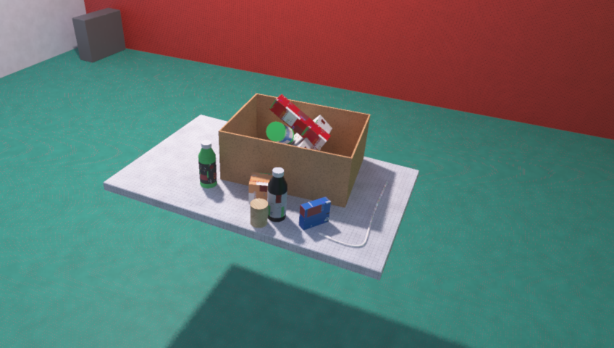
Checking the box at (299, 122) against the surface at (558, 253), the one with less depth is the box at (299, 122).
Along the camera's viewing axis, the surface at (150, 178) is 1.42 meters out.
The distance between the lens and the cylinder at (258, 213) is 1.23 meters.
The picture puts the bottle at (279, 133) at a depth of 1.37 meters.
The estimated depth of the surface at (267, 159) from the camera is 1.35 meters.
